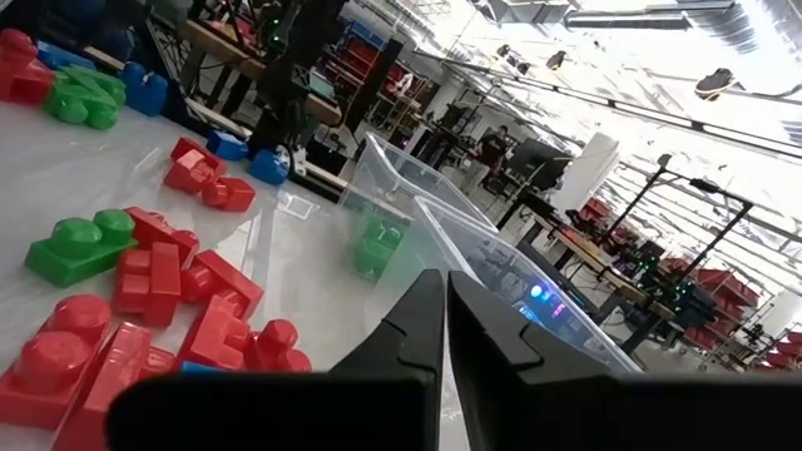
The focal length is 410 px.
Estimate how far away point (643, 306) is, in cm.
338.6
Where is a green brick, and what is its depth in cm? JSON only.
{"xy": [79, 252], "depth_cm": 28.4}
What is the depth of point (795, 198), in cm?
398.3
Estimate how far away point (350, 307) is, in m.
0.475
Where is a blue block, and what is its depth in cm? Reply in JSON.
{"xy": [223, 144], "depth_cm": 64.4}
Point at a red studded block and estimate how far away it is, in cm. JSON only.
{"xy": [229, 194], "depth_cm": 50.7}
